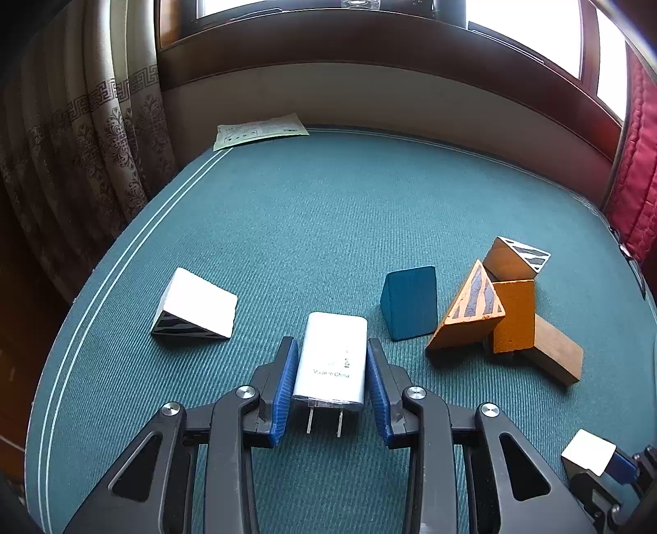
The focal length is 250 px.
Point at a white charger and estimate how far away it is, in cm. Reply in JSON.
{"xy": [331, 362], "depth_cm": 10.4}
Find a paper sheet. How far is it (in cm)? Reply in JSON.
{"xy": [229, 134], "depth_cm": 33.9}
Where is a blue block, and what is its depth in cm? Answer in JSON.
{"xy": [409, 303], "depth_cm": 13.3}
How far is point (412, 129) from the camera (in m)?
0.381
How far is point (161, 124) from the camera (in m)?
0.385
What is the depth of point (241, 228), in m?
0.195
